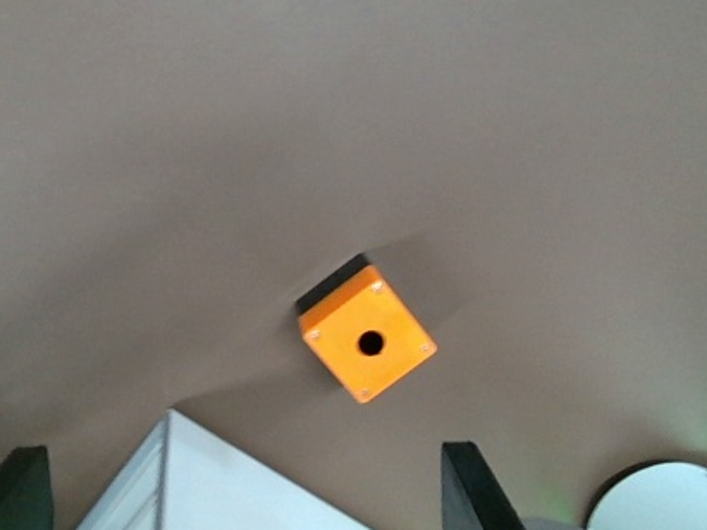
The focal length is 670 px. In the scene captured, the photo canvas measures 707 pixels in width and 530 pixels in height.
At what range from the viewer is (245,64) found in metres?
0.479

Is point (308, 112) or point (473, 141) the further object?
point (473, 141)

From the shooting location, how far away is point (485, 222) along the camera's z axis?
1.838 feet

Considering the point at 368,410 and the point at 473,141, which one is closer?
the point at 473,141

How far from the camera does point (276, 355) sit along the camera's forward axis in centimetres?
56.5

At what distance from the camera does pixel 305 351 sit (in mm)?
569

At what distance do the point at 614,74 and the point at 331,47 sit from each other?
22.9 cm

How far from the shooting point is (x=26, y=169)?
1.554 feet

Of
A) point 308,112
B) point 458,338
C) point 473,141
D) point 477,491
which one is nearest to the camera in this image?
point 477,491

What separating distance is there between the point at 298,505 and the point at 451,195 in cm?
29.0

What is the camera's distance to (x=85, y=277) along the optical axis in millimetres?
511

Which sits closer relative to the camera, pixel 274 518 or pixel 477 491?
pixel 477 491

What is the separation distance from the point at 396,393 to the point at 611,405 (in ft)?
0.677

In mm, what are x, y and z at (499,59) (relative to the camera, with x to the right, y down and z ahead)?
(112, -159, 515)

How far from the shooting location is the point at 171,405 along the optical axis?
562mm

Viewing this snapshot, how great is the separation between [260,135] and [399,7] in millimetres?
140

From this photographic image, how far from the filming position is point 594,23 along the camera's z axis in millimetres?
519

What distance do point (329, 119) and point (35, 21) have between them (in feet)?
0.737

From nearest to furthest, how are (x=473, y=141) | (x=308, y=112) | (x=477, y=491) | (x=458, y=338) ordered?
(x=477, y=491) < (x=308, y=112) < (x=473, y=141) < (x=458, y=338)

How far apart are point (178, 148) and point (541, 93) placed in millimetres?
287

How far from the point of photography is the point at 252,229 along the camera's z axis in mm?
523

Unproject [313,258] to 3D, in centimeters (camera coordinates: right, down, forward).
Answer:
(-3.3, -0.5, 54.2)

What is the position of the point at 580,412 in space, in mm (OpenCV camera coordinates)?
(207, 134, 644)
